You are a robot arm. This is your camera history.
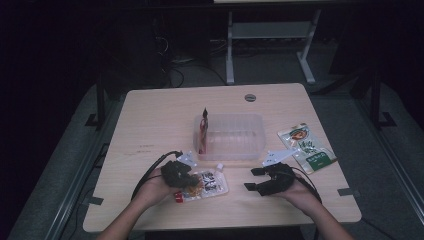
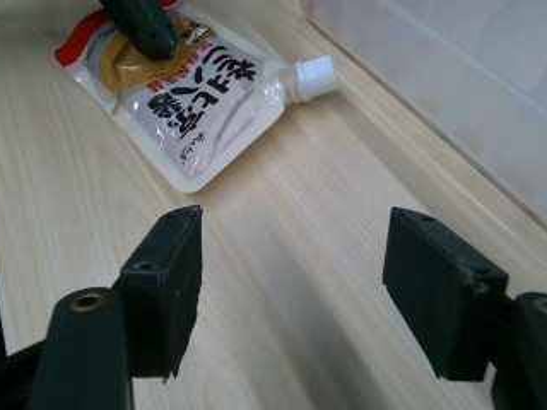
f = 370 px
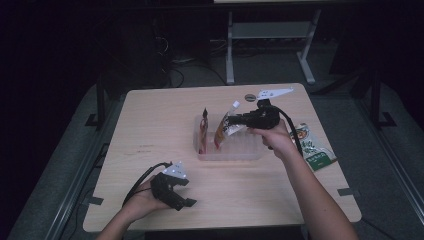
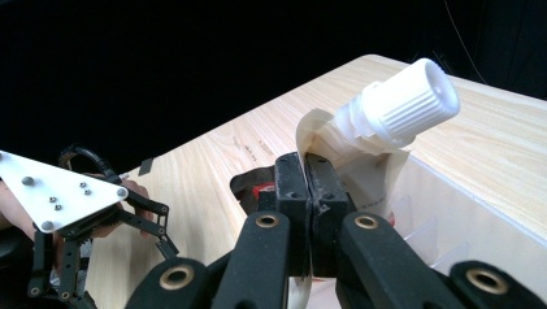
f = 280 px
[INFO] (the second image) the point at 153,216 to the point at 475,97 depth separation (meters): 0.037
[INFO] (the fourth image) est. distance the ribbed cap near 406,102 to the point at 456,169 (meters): 0.285
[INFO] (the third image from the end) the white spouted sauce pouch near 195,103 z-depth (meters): 0.192
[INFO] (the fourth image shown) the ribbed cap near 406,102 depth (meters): 0.081
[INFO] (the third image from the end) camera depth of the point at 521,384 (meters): 0.062
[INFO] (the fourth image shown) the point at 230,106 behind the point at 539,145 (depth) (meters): 0.746
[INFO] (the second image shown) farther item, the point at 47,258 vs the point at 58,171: point at 58,171
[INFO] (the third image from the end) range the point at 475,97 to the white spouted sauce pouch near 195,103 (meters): 0.127
